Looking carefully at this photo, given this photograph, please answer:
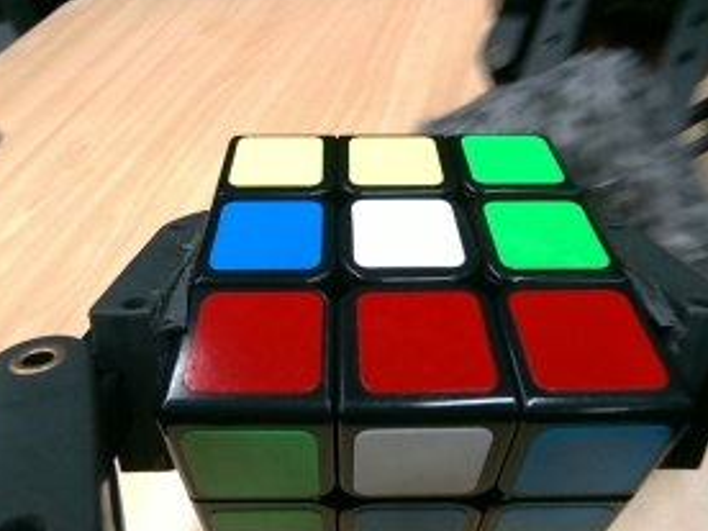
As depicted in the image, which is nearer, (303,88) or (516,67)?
(516,67)

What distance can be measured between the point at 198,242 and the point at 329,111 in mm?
298

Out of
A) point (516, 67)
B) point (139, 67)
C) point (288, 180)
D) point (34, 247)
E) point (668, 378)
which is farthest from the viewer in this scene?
point (139, 67)

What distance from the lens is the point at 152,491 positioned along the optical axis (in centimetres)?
21.4

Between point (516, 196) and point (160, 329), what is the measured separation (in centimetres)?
5.6

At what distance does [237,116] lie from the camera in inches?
14.99

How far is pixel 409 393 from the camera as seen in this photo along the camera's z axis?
0.210 feet

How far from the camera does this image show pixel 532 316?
71 mm

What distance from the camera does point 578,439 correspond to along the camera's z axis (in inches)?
2.62

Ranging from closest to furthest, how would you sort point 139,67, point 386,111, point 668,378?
point 668,378
point 386,111
point 139,67

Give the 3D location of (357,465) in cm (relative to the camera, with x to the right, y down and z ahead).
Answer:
(0.0, 2.5, 6.9)

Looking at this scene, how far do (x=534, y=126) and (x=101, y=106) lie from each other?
37.6cm

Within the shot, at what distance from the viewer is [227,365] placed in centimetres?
6.6

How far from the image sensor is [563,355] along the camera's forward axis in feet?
0.222

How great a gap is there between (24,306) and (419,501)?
0.280 metres

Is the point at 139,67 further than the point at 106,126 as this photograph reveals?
Yes

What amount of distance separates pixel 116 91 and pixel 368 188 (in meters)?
0.407

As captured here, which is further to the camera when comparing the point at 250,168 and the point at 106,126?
the point at 106,126

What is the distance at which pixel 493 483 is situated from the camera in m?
0.073

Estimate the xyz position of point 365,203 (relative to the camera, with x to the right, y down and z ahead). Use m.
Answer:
(0.002, -0.010, 0.087)

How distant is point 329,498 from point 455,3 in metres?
0.457

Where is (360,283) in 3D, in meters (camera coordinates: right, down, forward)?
(0.001, 0.002, 0.075)

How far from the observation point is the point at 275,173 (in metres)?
0.092
